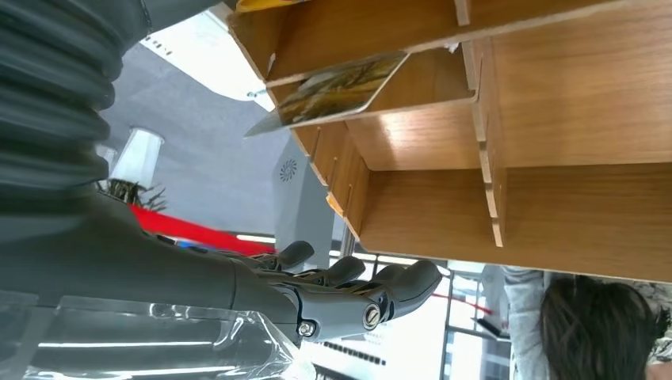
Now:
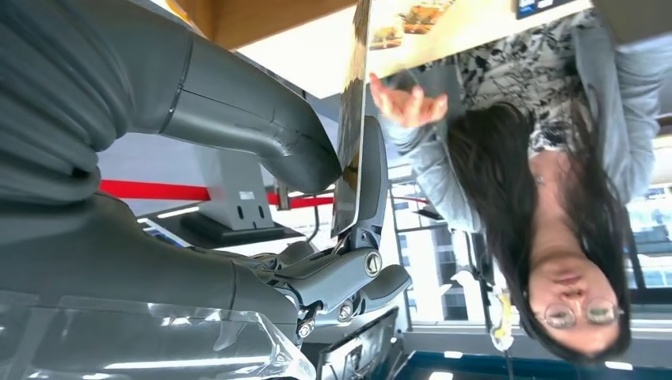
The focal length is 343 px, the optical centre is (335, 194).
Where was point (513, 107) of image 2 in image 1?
[638, 295]
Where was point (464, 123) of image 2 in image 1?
[571, 288]
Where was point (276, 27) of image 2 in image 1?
[410, 240]
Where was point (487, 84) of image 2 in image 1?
hidden
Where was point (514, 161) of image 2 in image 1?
[626, 359]
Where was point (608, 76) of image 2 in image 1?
out of view
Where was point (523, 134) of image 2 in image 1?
[646, 335]
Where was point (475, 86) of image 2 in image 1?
hidden
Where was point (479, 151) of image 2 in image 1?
[581, 331]
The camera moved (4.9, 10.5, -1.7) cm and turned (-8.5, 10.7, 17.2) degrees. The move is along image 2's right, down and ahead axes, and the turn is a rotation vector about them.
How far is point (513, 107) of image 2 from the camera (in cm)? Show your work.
Same point in image 1: (638, 295)
Lens distortion: small
With the camera's turn undone = (638, 295) rotated by (8.5, -10.7, -17.2) degrees = (543, 162)
Parallax in y = 162 − 107 = 55 px
Pixels from centre = 162 − 194 = -32 px
Depth = (focal length × move down − pixels from centre × move ahead) / parallax = (343 × 10.5 − (-32) × (-1.7)) / 55 = (3601.5 − 54.4) / 55 = 3547.1 / 55 = 64.5 cm
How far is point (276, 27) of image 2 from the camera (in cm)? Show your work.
Same point in image 1: (410, 240)
Lens distortion: small
With the camera's turn undone = (410, 240) rotated by (8.5, -10.7, -17.2) degrees = (348, 175)
Parallax in y = 175 − 27 = 148 px
Pixels from centre = 175 − 194 = -19 px
Depth = (focal length × move down − pixels from centre × move ahead) / parallax = (343 × 10.5 − (-19) × (-1.7)) / 148 = (3601.5 − 32.3) / 148 = 3569.2 / 148 = 24.1 cm
